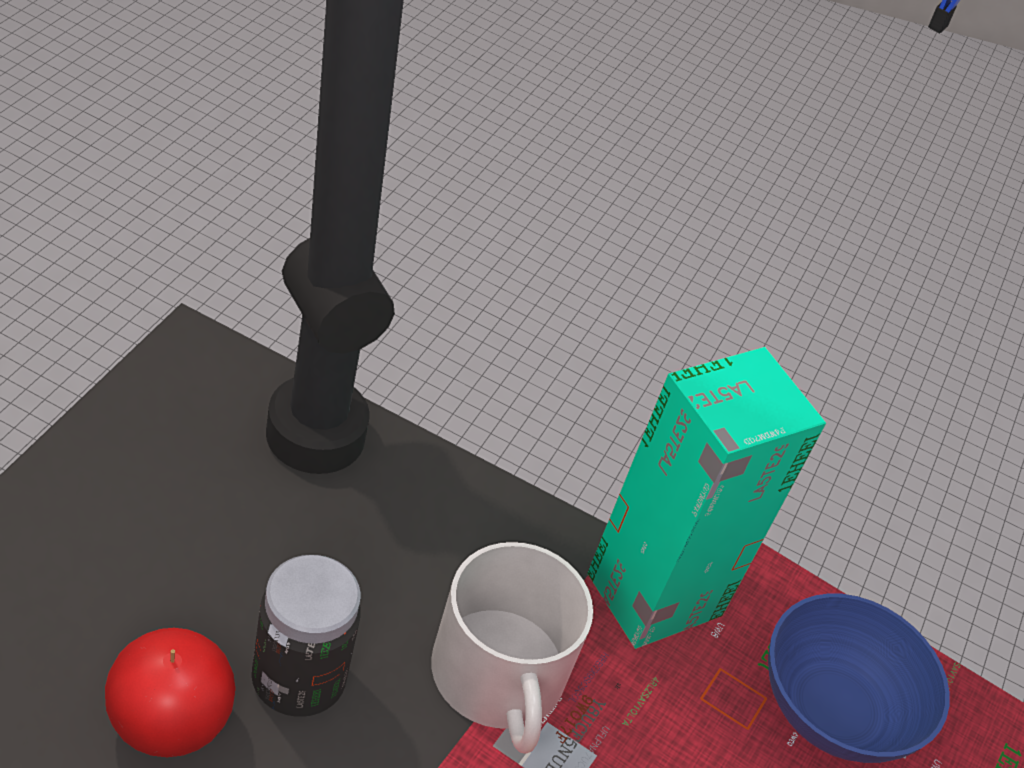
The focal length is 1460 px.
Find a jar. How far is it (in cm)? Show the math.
Location: (306, 635)
Endpoints: (257, 626), (353, 645)
Apparent size = sqrt((353 - 257)^2 + (645 - 626)^2) = 98 px
Physical size: about 5.8 cm
Depth = focal length * physical size / apparent size = 1460 * 5.8 / 98 = 86.4 cm
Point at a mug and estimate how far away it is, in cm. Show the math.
Location: (514, 622)
Endpoints: (471, 720), (545, 549)
Apparent size = sqrt((545 - 471)^2 + (720 - 549)^2) = 186 px
Physical size: about 11.8 cm
Depth = focal length * physical size / apparent size = 1460 * 11.8 / 186 = 92.6 cm
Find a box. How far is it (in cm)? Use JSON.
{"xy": [702, 493], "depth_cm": 87.9}
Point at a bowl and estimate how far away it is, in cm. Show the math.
Location: (857, 679)
Endpoints: (787, 610), (923, 746)
Apparent size = sqrt((923 - 787)^2 + (746 - 610)^2) = 192 px
Physical size: about 12.2 cm
Depth = focal length * physical size / apparent size = 1460 * 12.2 / 192 = 92.8 cm
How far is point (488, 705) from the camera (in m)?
0.917
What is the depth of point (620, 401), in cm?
215.1
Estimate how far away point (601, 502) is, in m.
2.012
